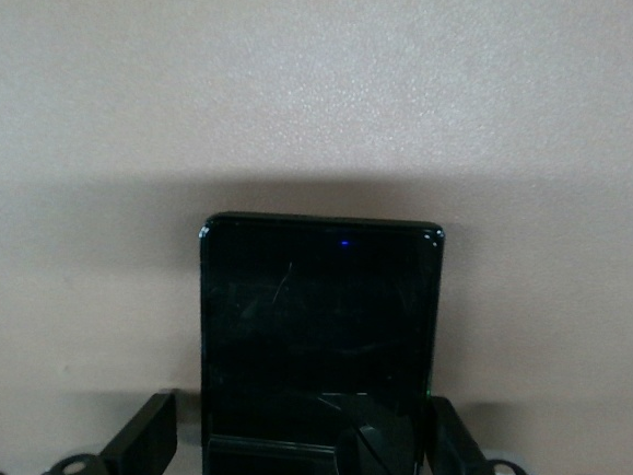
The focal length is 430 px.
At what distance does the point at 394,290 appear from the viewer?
0.117 m

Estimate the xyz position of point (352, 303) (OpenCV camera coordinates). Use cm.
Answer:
(1.0, 1.9, 11.9)

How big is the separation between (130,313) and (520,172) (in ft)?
0.421

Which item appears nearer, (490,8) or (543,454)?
(490,8)

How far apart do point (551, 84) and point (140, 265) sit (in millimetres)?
132

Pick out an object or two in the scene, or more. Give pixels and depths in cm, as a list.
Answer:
- long slim black phone [321,328]: 12.1 cm

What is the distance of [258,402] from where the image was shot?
127mm

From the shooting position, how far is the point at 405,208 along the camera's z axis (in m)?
0.125

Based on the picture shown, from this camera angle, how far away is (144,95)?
0.409 ft

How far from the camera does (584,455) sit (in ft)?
0.443

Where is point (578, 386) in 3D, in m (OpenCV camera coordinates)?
(0.084, 0.048, 0.131)

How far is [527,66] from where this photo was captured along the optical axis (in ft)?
0.376

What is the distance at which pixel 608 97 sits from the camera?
0.114 meters

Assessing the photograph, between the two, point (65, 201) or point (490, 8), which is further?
point (65, 201)

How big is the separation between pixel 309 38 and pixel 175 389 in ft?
0.388

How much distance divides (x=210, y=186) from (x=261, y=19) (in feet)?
0.161

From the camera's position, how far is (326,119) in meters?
0.122
